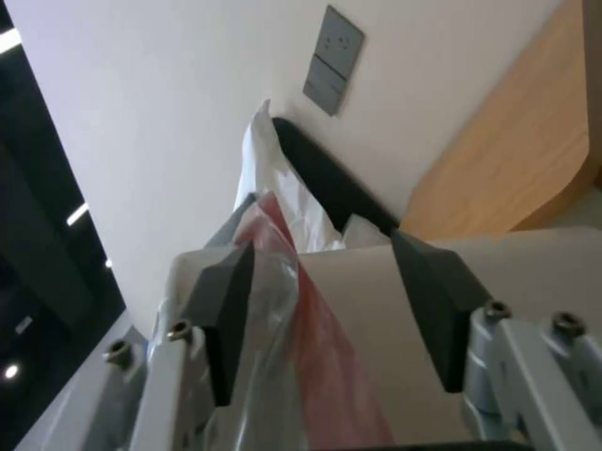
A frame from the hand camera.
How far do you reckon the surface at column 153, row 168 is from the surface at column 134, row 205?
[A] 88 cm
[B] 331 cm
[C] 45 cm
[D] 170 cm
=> [C] 45 cm
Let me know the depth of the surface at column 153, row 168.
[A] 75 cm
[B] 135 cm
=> [B] 135 cm
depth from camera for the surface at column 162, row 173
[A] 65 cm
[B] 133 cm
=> [B] 133 cm
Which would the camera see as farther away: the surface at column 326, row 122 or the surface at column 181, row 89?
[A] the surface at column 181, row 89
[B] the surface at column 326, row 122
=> [A] the surface at column 181, row 89
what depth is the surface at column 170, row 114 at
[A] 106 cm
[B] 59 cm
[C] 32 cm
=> [A] 106 cm
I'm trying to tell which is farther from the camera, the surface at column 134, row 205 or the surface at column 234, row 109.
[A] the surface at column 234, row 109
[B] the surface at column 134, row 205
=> [B] the surface at column 134, row 205
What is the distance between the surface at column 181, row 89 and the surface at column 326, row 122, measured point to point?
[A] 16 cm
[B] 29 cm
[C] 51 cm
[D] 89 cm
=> [C] 51 cm
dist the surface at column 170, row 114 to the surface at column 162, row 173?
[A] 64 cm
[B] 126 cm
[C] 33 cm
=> [C] 33 cm
